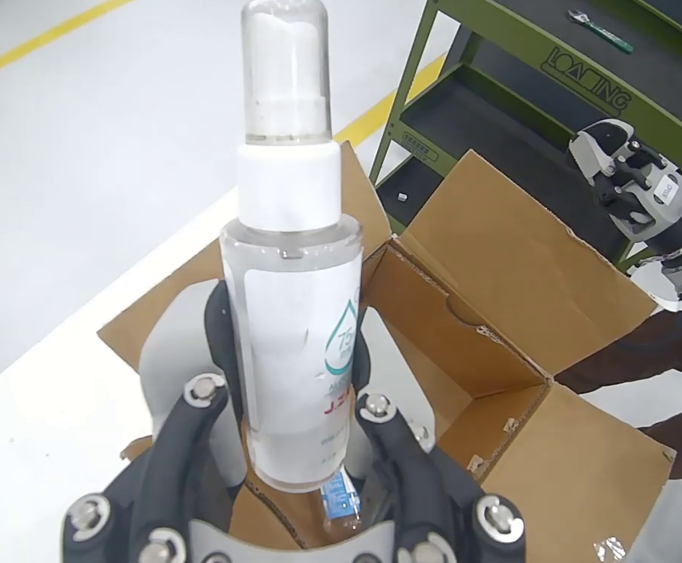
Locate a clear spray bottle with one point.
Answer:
[287, 272]

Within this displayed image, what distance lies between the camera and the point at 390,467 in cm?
7.7

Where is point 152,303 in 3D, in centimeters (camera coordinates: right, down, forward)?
(-16.3, 1.8, 29.2)

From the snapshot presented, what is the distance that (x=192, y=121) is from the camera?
150.8 centimetres

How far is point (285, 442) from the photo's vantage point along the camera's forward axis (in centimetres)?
11.6

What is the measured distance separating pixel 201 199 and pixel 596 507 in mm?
1390

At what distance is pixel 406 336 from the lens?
55.5cm

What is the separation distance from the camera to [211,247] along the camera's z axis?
31.9 centimetres

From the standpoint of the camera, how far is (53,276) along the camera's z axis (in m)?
1.112

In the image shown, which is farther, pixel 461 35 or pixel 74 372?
pixel 461 35

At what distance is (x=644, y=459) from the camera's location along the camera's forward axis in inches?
13.16

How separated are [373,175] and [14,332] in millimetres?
1264

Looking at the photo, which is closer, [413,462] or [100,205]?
[413,462]

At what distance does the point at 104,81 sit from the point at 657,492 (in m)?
2.106

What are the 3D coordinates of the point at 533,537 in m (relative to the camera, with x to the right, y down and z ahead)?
(0.168, 0.219, 0.297)

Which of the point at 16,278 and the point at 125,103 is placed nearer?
the point at 16,278

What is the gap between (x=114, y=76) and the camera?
5.067 feet

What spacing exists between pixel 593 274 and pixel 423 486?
354 mm
